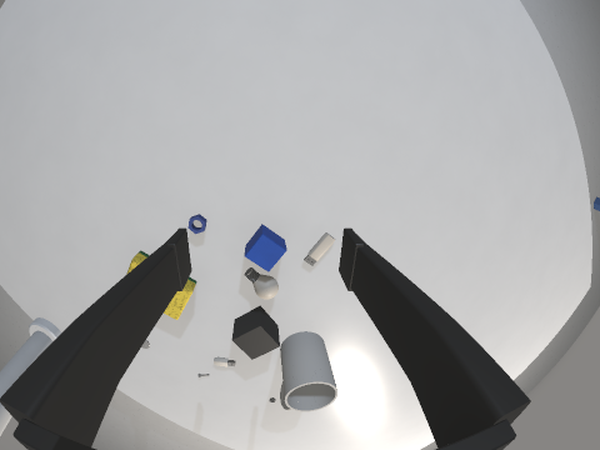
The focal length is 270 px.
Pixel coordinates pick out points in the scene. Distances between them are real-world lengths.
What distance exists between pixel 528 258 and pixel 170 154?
0.633 metres

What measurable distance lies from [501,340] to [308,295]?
516 millimetres

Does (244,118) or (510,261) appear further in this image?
(510,261)

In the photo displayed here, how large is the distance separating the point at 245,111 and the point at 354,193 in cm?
15.5

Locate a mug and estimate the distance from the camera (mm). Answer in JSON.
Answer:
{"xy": [305, 370], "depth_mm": 306}

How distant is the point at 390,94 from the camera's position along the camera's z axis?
288 millimetres

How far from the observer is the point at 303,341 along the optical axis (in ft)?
1.170

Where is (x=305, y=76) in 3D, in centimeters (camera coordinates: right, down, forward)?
(1.0, -16.2, 27.0)

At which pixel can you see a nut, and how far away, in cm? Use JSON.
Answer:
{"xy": [194, 228], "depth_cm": 30.1}

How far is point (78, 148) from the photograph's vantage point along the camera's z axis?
0.250 metres

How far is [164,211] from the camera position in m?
0.295

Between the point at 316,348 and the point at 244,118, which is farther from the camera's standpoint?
the point at 316,348

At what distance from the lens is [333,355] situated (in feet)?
1.321

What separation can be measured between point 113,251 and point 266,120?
0.851ft

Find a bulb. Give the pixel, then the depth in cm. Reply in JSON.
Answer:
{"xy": [263, 284], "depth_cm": 31.5}

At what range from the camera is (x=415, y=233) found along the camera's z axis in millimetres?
351

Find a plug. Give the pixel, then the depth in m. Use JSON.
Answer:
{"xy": [319, 249], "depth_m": 0.329}

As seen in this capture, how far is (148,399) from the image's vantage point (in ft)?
1.311

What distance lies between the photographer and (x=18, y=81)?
0.196 m

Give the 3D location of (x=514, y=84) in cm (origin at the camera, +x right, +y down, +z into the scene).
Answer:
(34.8, -21.6, 30.2)

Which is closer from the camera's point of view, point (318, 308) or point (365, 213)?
point (365, 213)

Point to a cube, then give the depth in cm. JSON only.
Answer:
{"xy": [255, 333], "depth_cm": 31.5}
